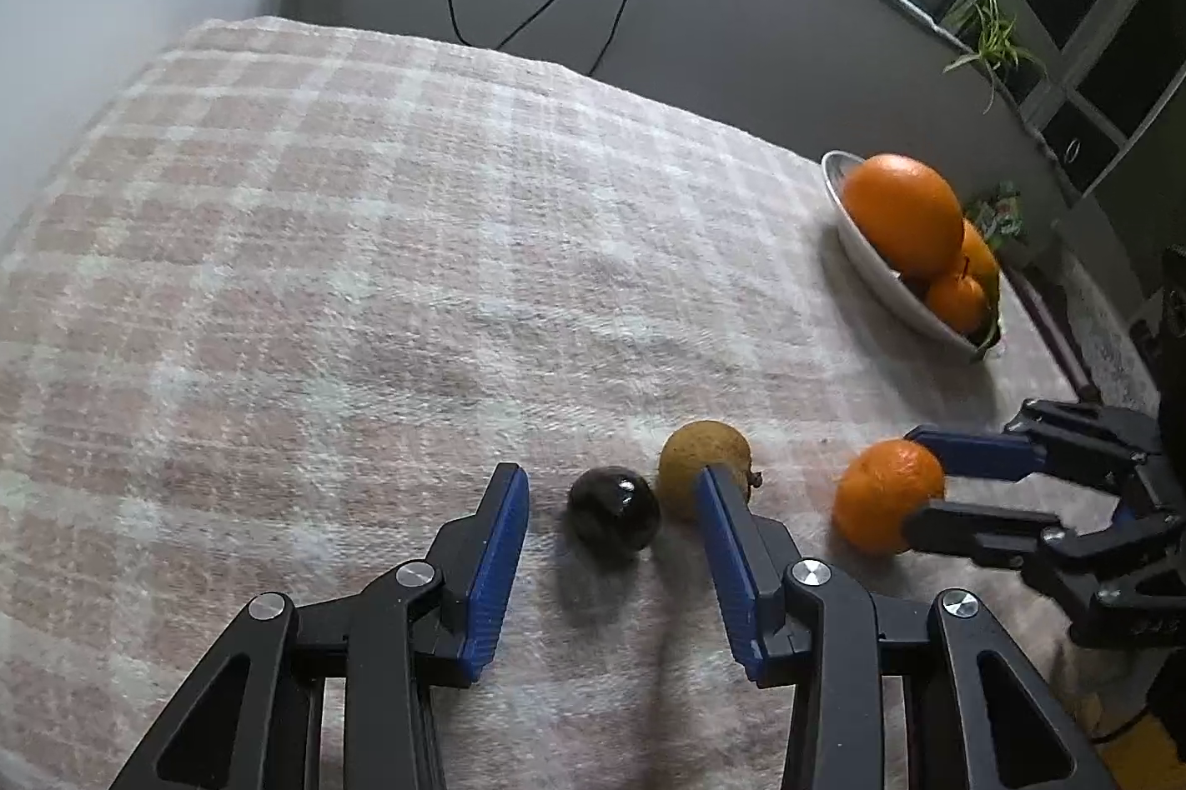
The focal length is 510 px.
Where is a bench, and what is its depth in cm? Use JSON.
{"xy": [332, 258], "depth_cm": 14.6}
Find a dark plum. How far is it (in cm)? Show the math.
Pixel: (613, 510)
Edges: (579, 476), (648, 545)
Size in the image = sqrt((648 - 579)**2 + (545 - 476)**2) = 98 px
Physical size ~ 2.4 cm
Depth = focal length * physical size / size in the image = 510 * 2.4 / 98 = 12.5 cm
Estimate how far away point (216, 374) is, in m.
0.107
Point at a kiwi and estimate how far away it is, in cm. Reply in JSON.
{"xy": [702, 445], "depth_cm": 13.5}
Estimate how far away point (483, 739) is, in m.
0.086
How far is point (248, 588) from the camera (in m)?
0.083
